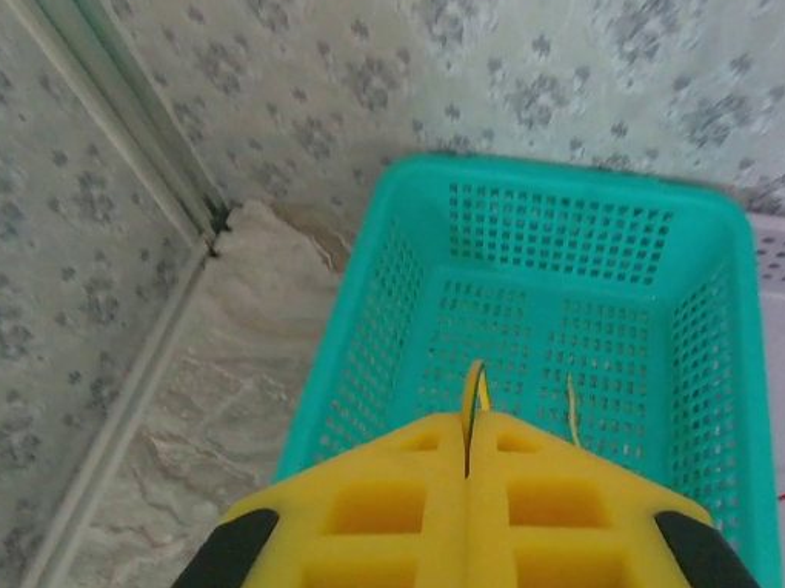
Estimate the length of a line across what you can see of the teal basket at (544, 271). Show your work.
True size ≈ 26.2 cm
Opposite edges: (337, 300), (765, 396)
Size in pixels = √((765 - 337)² + (396 - 300)²) = 439 px
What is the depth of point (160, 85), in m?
0.469
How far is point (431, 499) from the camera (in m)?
0.066
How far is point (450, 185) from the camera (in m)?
0.457
